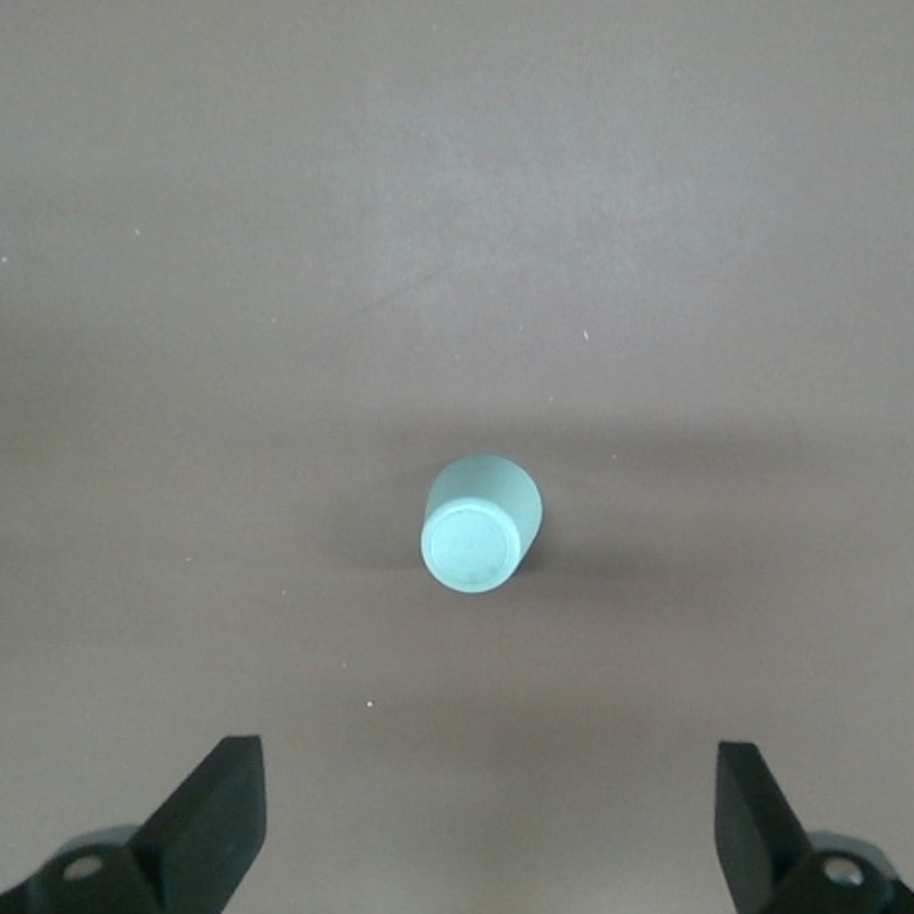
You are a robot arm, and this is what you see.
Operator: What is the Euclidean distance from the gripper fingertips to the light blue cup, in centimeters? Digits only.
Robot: 26.9
